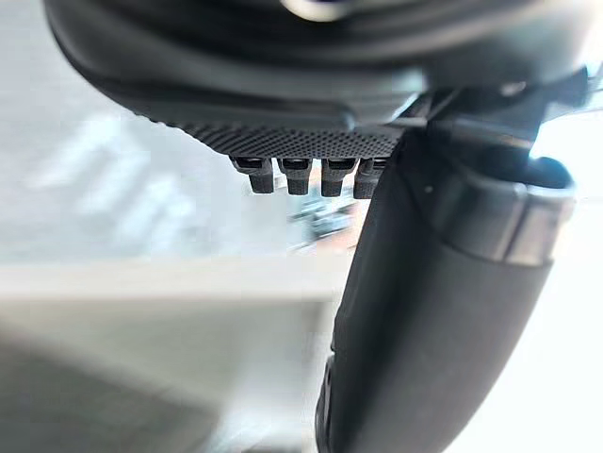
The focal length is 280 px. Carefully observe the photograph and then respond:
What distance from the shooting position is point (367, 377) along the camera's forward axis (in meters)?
0.061

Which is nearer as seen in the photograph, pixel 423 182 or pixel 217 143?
pixel 423 182

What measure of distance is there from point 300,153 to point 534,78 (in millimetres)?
58

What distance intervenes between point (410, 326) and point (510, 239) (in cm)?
2.2

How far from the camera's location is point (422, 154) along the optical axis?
0.051 m

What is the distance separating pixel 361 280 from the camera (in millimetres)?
64

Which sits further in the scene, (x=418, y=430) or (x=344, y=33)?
(x=418, y=430)

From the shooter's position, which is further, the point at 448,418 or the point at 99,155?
the point at 99,155

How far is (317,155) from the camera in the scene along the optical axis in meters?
0.087

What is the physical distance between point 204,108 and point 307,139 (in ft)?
0.100

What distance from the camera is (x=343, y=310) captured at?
0.073m

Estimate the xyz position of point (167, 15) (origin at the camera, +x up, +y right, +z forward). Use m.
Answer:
(0.032, -0.021, 0.040)

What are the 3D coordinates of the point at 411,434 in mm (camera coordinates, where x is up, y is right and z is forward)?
(-43, 21, 62)

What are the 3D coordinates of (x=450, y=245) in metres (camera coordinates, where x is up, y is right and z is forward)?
(-0.001, 0.022, 0.046)

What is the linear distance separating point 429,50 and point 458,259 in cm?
3.1

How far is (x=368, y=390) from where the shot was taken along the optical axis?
0.201ft

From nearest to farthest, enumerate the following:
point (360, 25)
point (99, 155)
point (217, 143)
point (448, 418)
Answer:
1. point (360, 25)
2. point (448, 418)
3. point (217, 143)
4. point (99, 155)

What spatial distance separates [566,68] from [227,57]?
0.166ft

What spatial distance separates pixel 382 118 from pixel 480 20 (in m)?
0.018

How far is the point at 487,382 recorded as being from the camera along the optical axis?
0.181 ft

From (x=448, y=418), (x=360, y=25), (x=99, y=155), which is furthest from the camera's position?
(x=99, y=155)

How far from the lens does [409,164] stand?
0.053m

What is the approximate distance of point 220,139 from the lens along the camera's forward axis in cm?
7.9
